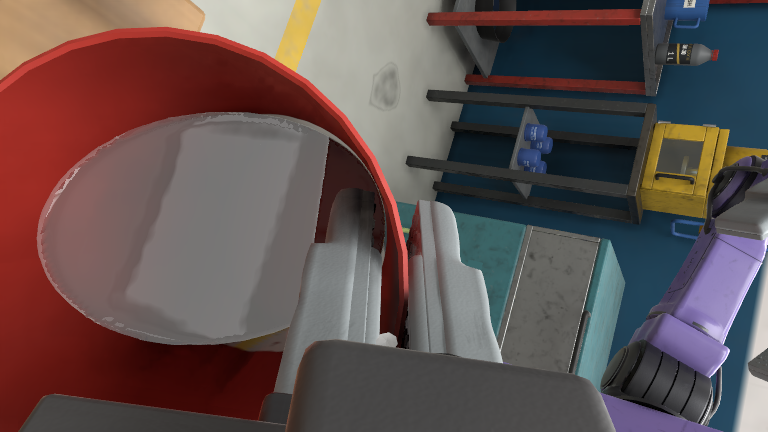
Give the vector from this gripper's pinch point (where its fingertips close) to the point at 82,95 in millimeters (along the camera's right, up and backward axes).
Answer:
(-78, 36, 19)

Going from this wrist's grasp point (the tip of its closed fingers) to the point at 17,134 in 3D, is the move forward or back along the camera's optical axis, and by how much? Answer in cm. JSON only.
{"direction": "back", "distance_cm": 2.5}

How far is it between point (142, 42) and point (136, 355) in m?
0.11

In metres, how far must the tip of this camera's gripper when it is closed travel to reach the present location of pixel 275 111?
0.08

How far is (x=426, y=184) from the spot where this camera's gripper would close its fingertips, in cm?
245.4

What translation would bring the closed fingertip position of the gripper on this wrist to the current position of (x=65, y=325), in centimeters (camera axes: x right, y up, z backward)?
(-9.6, -2.7, -0.6)

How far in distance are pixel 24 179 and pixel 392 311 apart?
0.341 ft

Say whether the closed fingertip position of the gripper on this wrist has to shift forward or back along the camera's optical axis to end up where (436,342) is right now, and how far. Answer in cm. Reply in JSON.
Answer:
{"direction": "back", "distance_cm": 5.4}

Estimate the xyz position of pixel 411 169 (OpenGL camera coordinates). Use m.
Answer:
(0.123, 0.207, -2.445)

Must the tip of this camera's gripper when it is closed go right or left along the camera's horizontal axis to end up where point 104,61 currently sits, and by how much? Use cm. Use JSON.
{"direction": "left", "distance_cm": 6.6}

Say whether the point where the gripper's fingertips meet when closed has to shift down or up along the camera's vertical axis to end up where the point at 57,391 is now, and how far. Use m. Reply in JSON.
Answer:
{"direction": "down", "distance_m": 0.042}

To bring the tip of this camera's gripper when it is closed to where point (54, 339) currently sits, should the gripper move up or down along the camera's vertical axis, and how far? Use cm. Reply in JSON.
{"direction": "down", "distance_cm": 3.0}

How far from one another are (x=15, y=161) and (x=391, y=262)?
106 millimetres

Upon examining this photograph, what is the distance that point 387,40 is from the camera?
210.1cm

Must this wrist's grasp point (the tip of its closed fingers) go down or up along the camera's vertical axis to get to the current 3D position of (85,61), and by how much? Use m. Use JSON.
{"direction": "up", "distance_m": 0.041}

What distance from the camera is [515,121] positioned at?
2.64 metres

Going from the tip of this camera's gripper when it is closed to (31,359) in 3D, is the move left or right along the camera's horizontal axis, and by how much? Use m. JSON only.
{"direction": "left", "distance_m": 0.095}

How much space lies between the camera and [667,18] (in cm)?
229.8

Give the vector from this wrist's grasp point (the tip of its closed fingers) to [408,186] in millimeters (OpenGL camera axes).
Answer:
(108, 138, -2291)

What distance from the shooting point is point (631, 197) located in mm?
1941
